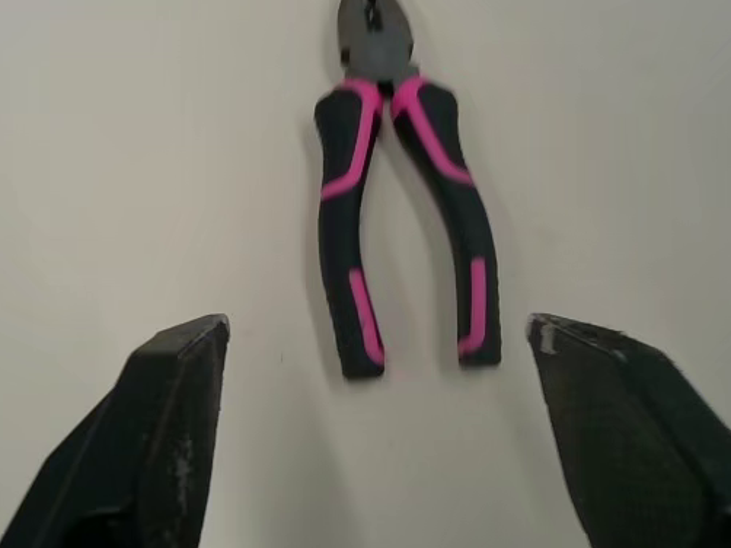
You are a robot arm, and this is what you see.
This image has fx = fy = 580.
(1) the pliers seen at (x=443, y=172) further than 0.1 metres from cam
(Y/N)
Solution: Y
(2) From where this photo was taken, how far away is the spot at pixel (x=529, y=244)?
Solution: roughly 0.200 metres
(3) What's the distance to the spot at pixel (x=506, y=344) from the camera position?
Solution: roughly 0.187 metres
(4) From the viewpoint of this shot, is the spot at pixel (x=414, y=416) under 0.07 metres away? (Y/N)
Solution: N
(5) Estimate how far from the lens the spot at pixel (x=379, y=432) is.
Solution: roughly 0.175 metres
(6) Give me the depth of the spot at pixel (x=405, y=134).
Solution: roughly 0.195 metres
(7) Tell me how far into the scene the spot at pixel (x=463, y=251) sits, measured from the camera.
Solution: roughly 0.179 metres
